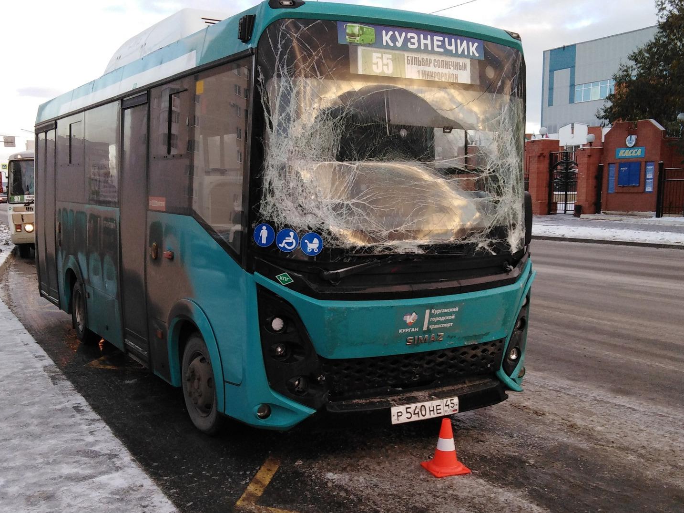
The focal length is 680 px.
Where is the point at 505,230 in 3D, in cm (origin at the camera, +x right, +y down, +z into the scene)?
(114, -18, 474)

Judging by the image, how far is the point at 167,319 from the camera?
5.17 m

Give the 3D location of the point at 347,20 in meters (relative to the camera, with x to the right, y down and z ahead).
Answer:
(0.03, -1.49, 4.28)

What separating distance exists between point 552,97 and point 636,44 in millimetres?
12513

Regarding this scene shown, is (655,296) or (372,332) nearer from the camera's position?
(372,332)

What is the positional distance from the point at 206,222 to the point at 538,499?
2.67 metres

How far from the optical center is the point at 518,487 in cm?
400

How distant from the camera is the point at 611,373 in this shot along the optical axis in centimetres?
648

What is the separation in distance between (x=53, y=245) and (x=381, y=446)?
5.98 meters

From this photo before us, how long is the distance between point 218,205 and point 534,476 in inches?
103

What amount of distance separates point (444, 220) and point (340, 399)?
1.33m

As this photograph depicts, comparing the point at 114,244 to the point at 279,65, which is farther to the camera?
the point at 114,244

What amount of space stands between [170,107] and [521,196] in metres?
2.70

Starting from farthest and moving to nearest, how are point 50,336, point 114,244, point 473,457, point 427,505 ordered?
1. point 50,336
2. point 114,244
3. point 473,457
4. point 427,505

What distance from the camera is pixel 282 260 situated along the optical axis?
4057 millimetres

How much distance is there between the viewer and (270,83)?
4058mm

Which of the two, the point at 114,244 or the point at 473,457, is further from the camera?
the point at 114,244

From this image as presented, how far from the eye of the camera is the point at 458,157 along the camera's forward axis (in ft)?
15.1

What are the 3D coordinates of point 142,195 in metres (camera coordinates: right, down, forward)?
(-1.65, -0.51, 5.63)

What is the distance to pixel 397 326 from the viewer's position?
13.8ft

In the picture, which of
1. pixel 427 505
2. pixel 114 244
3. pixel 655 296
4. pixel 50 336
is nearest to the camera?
pixel 427 505

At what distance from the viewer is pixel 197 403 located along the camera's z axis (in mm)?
4926

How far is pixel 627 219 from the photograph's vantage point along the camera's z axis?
28.6 m
